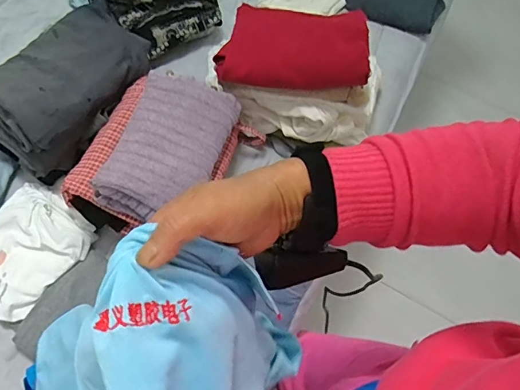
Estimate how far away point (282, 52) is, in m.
0.709
